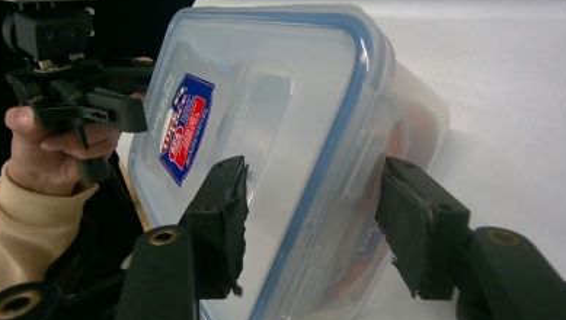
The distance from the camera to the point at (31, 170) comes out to 290mm.
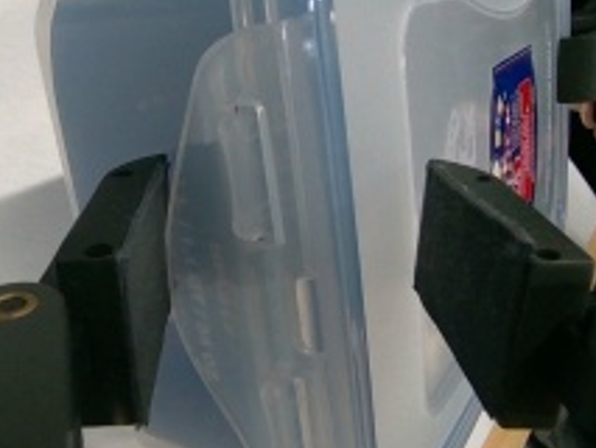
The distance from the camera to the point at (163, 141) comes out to 119mm.
